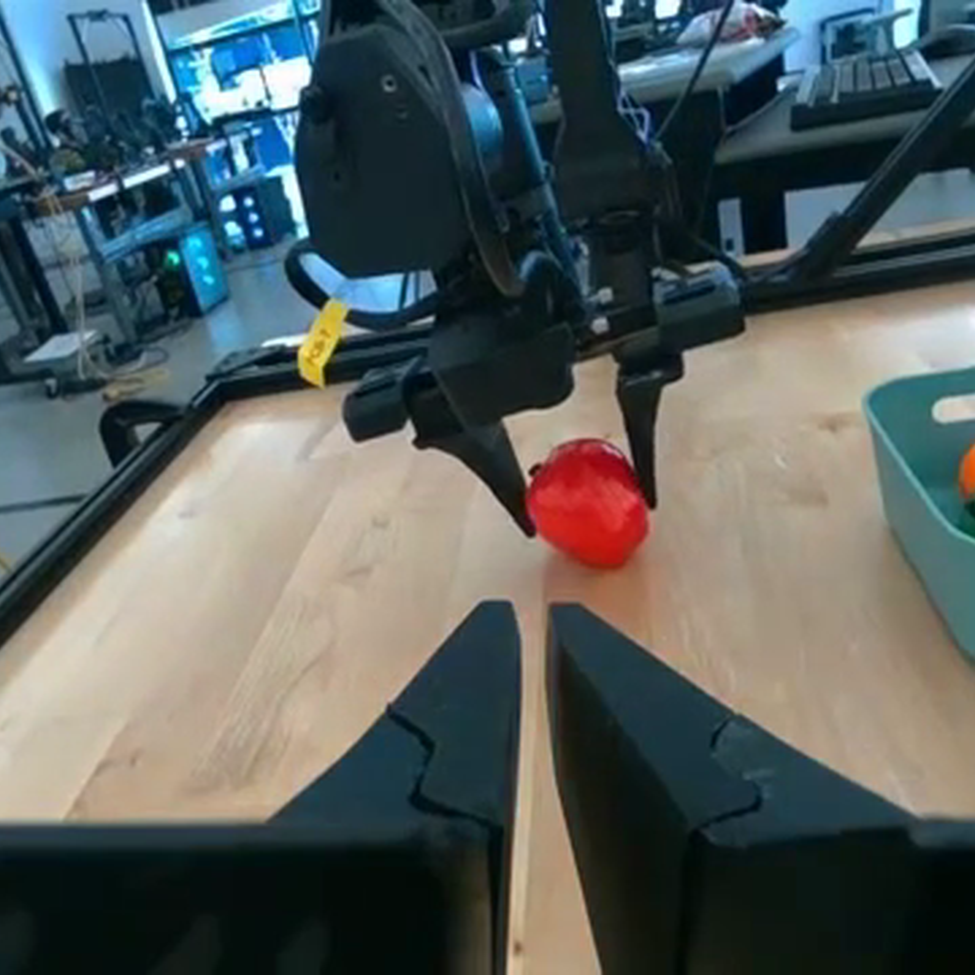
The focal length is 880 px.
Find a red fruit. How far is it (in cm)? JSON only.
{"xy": [586, 488], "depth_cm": 41.0}
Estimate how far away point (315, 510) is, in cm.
56.1
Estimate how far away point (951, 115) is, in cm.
64.9
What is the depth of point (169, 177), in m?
4.731
